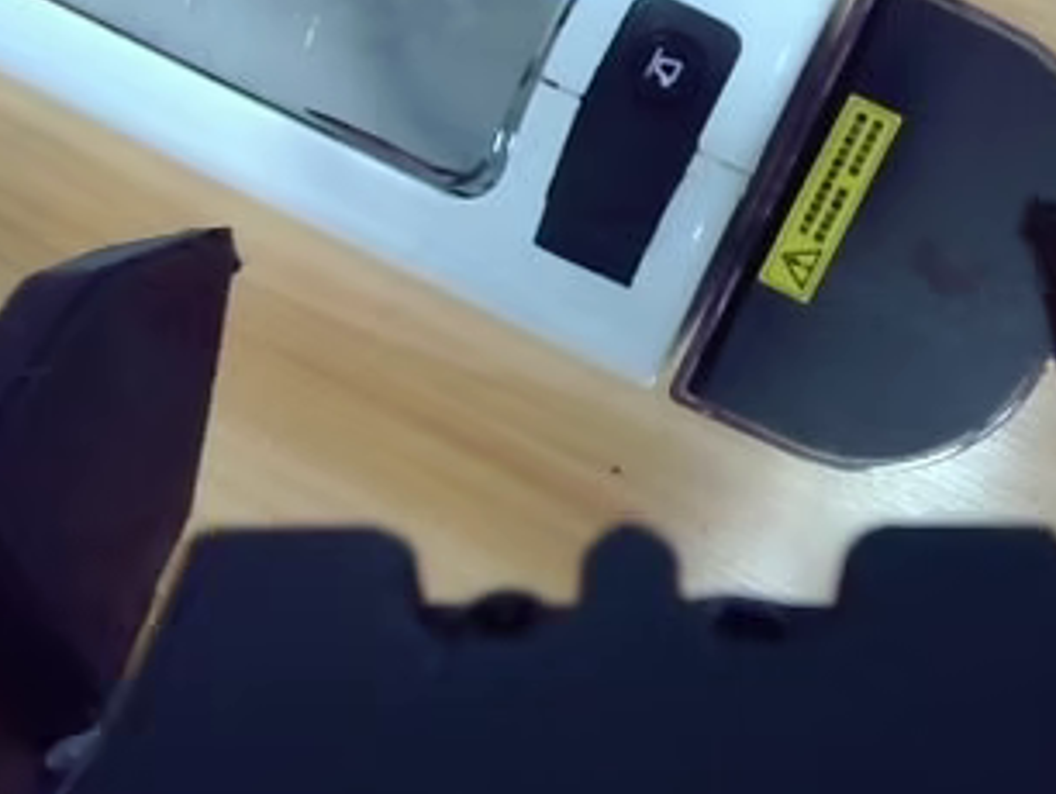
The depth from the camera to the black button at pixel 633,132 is 17.2 cm.
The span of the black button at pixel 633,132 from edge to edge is 2.1 cm.
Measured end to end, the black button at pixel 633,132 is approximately 4.8 cm.
